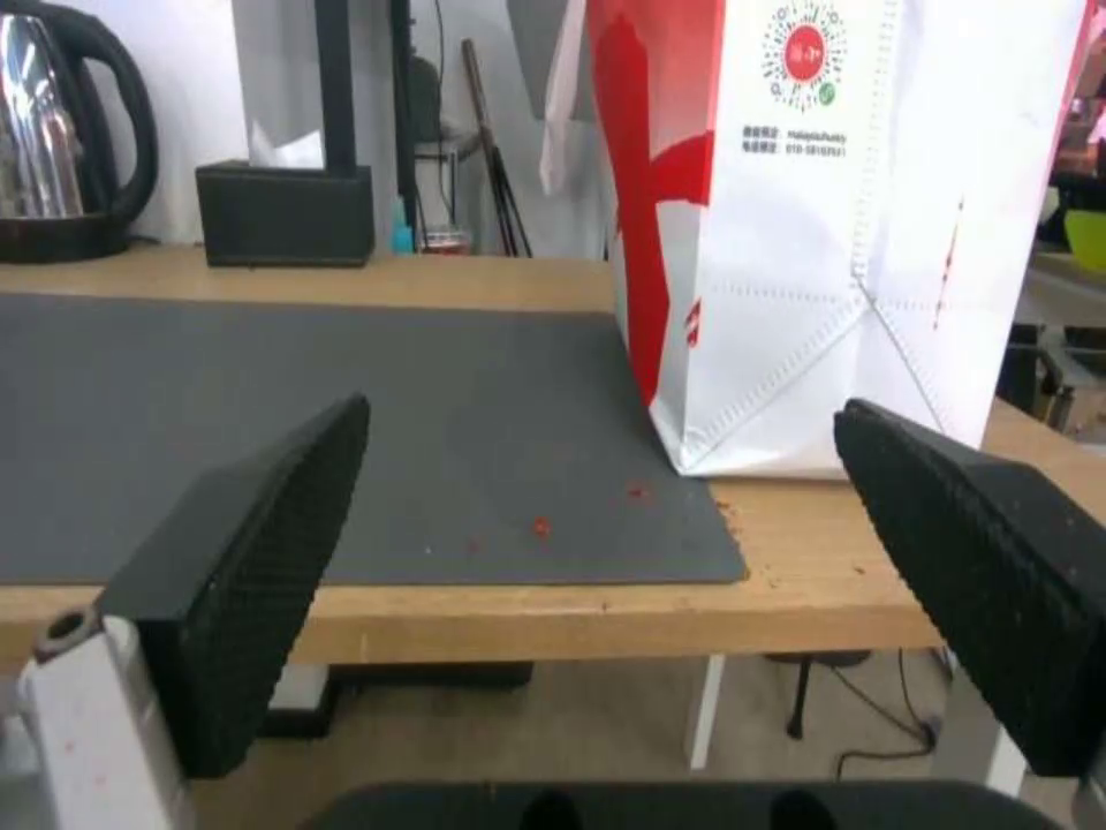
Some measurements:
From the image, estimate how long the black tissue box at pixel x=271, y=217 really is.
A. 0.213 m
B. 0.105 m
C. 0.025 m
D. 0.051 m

A.

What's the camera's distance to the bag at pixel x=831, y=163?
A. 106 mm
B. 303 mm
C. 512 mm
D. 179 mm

B.

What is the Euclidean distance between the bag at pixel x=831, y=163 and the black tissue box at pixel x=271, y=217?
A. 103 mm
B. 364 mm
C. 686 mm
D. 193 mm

C.

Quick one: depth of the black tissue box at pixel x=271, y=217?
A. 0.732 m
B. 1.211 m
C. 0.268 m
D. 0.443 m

A.

